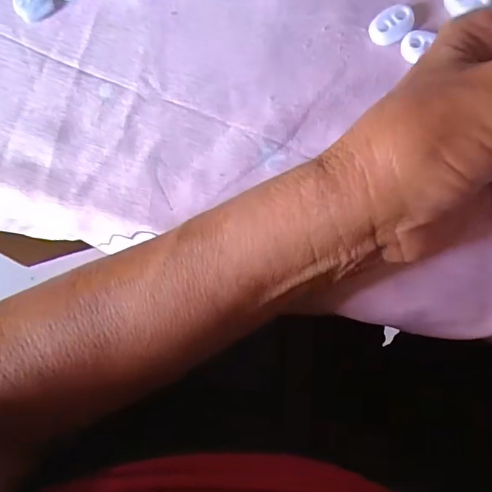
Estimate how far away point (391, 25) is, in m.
0.233
